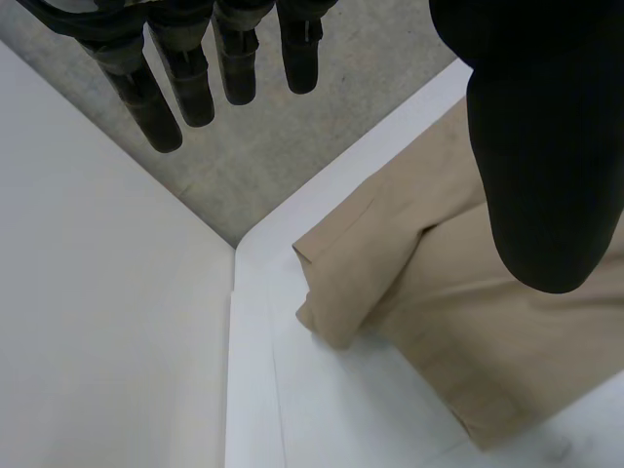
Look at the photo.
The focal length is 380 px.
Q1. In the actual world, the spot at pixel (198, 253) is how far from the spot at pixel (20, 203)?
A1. 264 mm

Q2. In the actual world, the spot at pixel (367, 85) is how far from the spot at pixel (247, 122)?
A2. 215 mm

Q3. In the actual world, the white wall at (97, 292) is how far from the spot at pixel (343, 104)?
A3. 484 mm

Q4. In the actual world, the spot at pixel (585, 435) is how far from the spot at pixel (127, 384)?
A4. 334 mm

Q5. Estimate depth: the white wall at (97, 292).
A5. 376 mm

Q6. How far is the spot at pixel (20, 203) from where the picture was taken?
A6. 369 mm

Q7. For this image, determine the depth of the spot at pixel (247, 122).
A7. 651 mm

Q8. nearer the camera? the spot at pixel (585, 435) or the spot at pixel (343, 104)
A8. The spot at pixel (585, 435)

